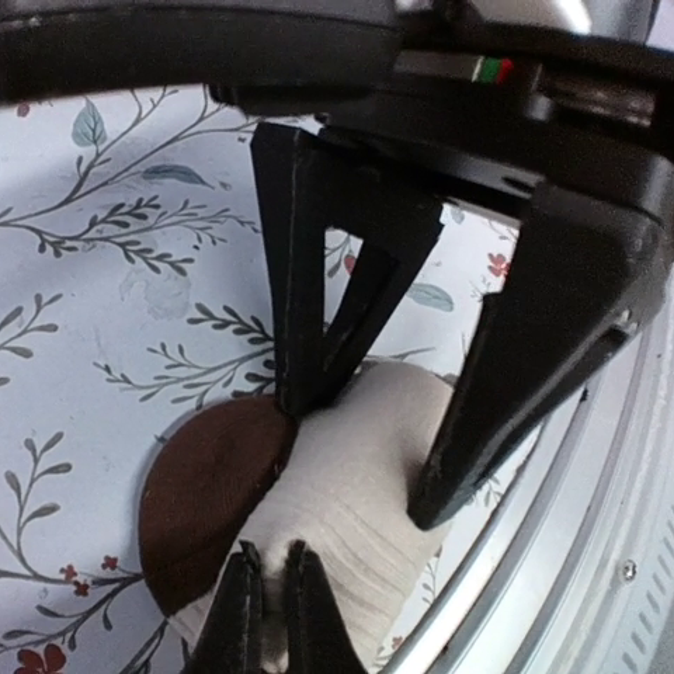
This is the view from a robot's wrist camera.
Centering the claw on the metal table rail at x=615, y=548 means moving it 5.9 inches right and 2.7 inches down.
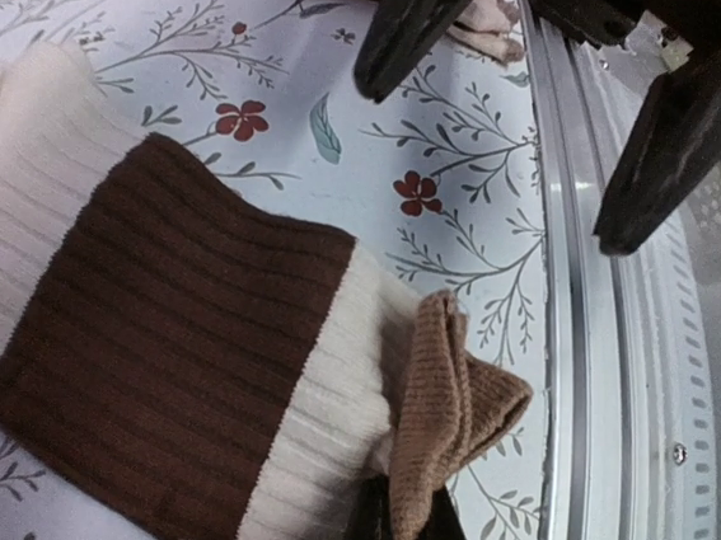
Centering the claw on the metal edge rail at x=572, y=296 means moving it 2.6 inches right and 0.4 inches up.
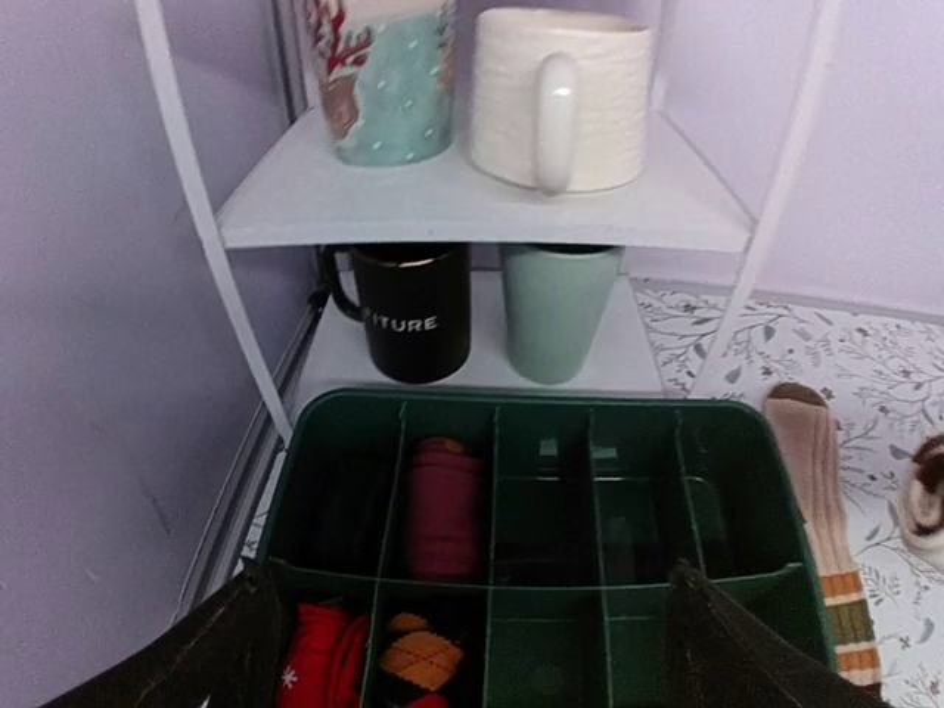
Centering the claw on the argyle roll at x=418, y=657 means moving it 1.0 inches left and 5.9 inches down.
